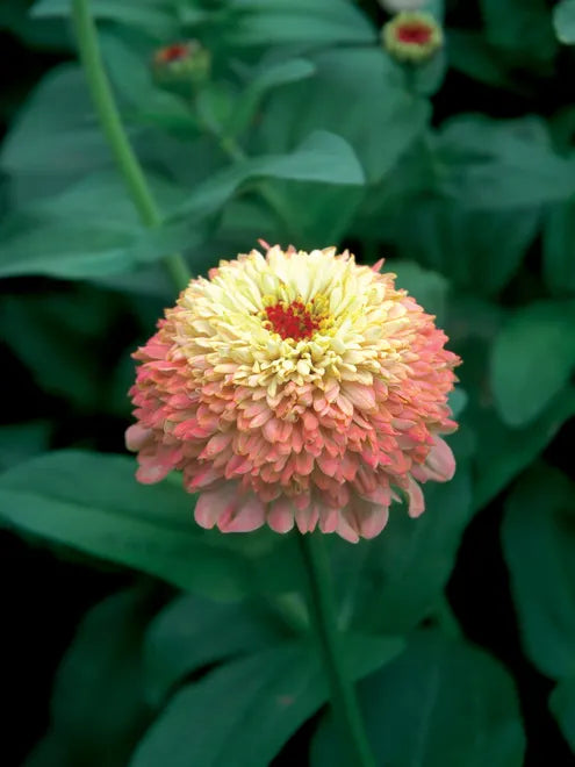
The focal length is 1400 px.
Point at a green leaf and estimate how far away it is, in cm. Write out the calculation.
Pixel: (292, 165)
Endpoints: (178, 209), (352, 151)
Span in the image = sqrt((352 - 178)^2 + (209 - 151)^2) = 183 px
Physical span: about 4.8 cm
Distance from the camera = focal length * physical span / span in the image = 1400 * 4.8 / 183 = 36.7 cm
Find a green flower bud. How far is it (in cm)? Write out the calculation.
Pixel: (182, 63)
Endpoints: (153, 66), (210, 59)
Span in the image = sqrt((210 - 153)^2 + (66 - 59)^2) = 57 px
Physical span: about 1.7 cm
Distance from the camera = focal length * physical span / span in the image = 1400 * 1.7 / 57 = 41.8 cm
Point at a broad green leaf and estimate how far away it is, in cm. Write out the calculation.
Pixel: (435, 711)
Endpoints: (318, 730), (516, 700)
Span in the image = sqrt((516 - 318)^2 + (730 - 700)^2) = 200 px
Physical span: about 5.5 cm
Distance from the camera = focal length * physical span / span in the image = 1400 * 5.5 / 200 = 38.5 cm
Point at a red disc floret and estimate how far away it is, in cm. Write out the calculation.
Pixel: (292, 320)
Endpoints: (266, 313), (318, 327)
Span in the image = sqrt((318 - 266)^2 + (327 - 313)^2) = 54 px
Physical span: about 1.1 cm
Distance from the camera = focal length * physical span / span in the image = 1400 * 1.1 / 54 = 28.5 cm
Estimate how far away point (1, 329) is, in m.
0.49
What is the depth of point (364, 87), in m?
0.46
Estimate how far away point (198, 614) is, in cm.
40.8
